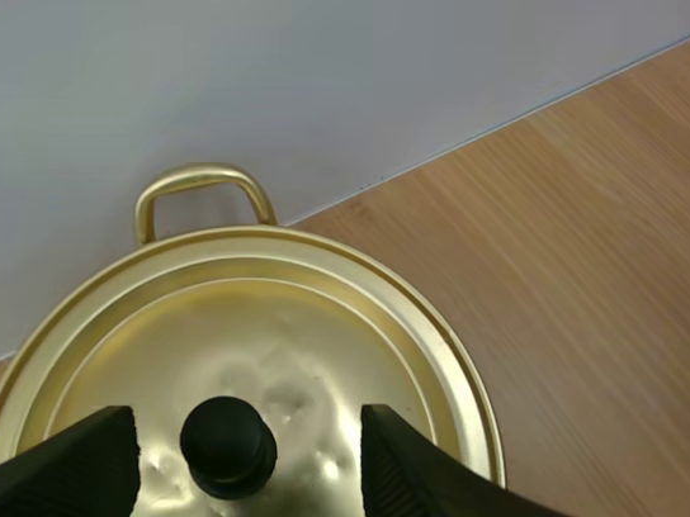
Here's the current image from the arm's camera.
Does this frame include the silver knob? no
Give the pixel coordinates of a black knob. (x=227, y=445)
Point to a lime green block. no lime green block in this image
